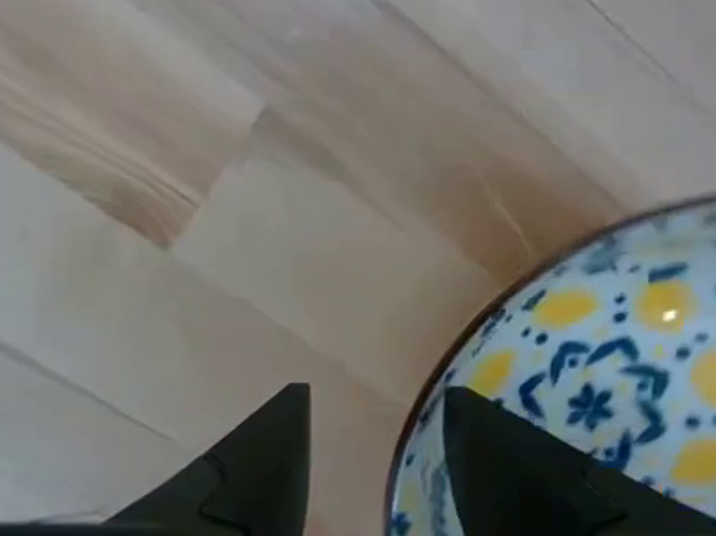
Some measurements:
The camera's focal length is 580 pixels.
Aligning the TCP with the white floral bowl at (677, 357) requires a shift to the right.
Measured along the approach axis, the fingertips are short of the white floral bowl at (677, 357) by 1.6 inches.
